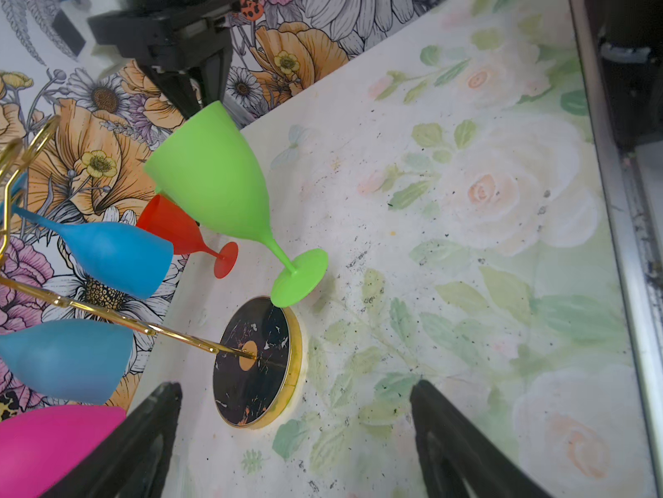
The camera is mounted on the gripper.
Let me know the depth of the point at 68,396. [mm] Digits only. 266
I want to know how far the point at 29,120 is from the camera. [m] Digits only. 0.460
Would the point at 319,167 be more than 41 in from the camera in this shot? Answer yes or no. No
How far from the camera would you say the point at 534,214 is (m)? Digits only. 0.266
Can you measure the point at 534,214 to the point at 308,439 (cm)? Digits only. 29.4
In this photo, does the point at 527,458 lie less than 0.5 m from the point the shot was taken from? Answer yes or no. Yes
